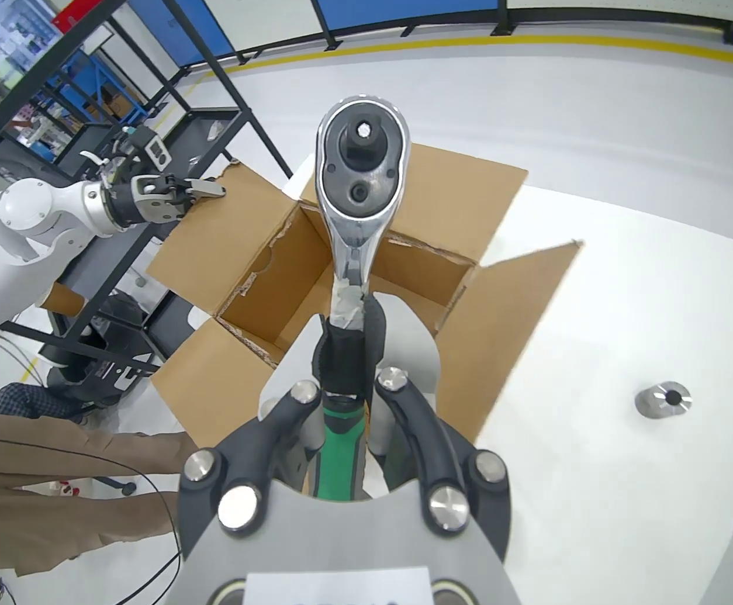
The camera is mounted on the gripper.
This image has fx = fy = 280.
The point at (410, 351) is at a depth of 92 millimetres.
Between the point at (356, 427) and the point at (581, 296), the one that lies farther from the camera is the point at (581, 296).
Of the point at (141, 522) and the point at (423, 163), the one with the larger depth is the point at (141, 522).
